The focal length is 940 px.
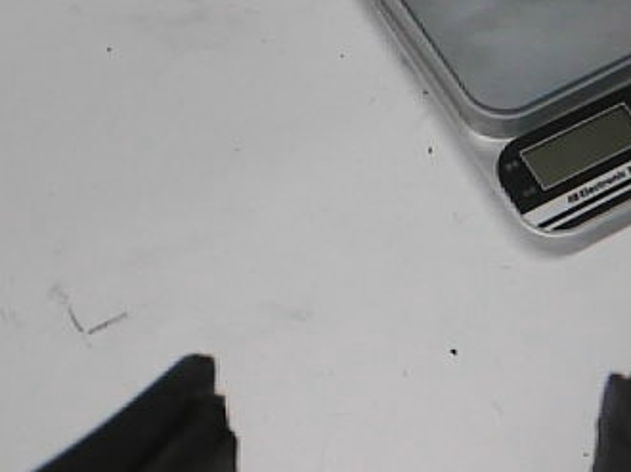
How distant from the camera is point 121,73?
1.504ft

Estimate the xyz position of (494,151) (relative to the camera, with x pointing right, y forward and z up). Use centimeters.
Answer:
(7.6, 39.5, 3.6)

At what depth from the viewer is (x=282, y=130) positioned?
43.5 centimetres

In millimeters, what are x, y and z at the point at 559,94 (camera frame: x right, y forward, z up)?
(103, 387, 60)

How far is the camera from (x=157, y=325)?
1.309ft

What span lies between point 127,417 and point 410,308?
29.3 cm

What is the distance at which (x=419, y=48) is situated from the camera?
0.41 metres

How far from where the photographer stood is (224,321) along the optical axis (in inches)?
15.59

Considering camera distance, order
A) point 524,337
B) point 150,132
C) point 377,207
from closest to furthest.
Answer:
point 524,337, point 377,207, point 150,132

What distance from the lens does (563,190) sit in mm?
382

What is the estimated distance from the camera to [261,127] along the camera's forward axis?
437mm

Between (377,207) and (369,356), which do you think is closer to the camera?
(369,356)

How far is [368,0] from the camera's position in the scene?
46.2 cm

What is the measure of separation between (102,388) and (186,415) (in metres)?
0.30

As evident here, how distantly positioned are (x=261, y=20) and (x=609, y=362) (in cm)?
23.4

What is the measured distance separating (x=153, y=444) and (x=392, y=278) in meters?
0.30

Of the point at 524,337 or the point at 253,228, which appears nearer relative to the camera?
the point at 524,337

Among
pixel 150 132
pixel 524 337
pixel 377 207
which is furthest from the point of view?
pixel 150 132

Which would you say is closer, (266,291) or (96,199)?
(266,291)

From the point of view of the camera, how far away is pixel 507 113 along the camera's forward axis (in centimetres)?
38.5

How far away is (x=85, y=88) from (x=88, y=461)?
38.5 cm

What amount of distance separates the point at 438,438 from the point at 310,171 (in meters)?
0.13

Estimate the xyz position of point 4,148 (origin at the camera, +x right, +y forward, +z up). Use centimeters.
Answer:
(-13.9, 44.6, 4.0)
